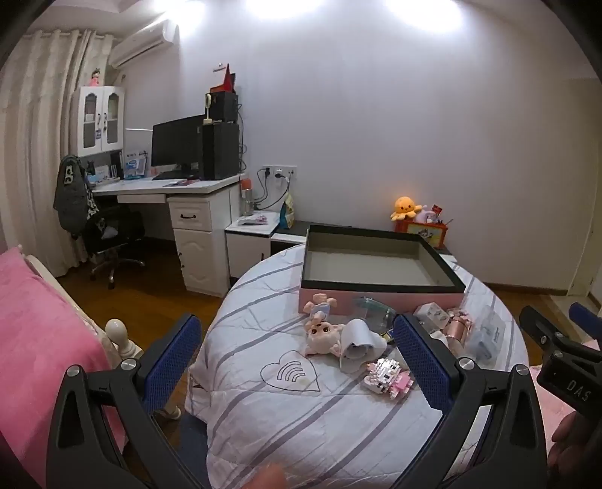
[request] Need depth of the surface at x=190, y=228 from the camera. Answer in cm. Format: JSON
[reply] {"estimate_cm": 126.6}
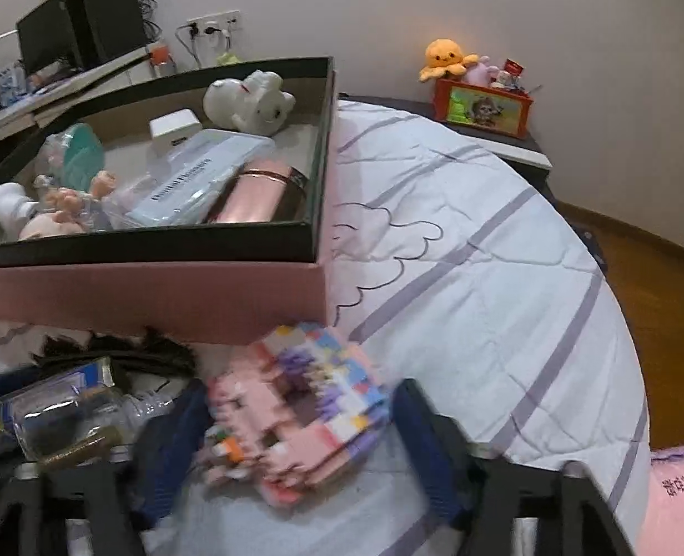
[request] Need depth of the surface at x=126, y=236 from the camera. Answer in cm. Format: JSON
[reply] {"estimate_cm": 9.1}
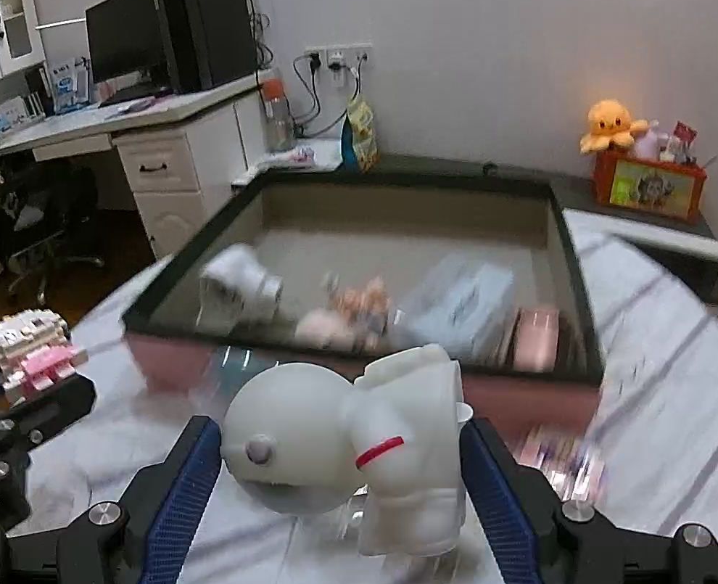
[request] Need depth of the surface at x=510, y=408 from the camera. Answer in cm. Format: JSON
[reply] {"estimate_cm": 21.4}
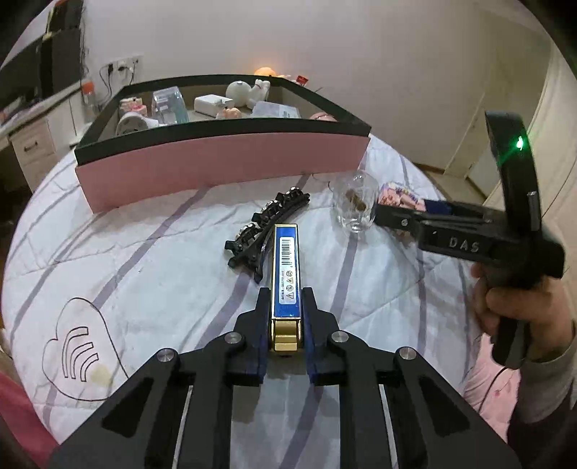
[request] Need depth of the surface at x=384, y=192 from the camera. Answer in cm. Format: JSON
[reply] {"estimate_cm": 18.5}
